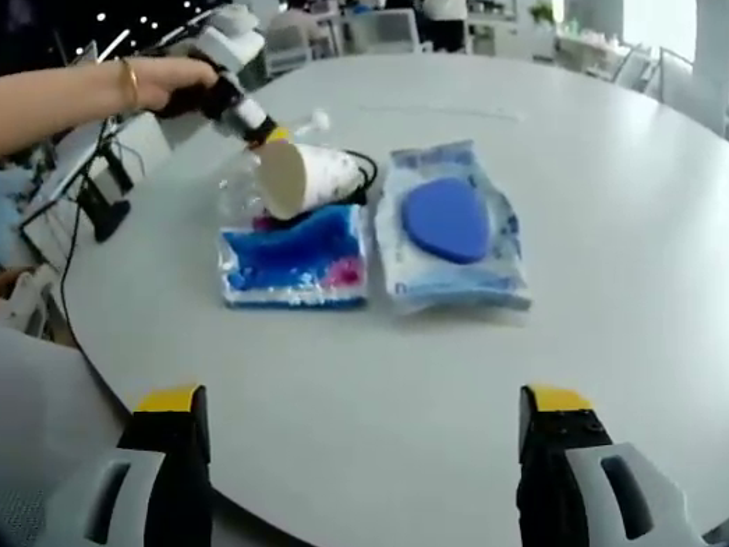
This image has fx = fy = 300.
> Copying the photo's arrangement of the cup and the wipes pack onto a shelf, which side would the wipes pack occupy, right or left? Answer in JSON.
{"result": "right"}
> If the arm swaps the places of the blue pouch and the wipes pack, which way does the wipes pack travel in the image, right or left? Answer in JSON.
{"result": "left"}
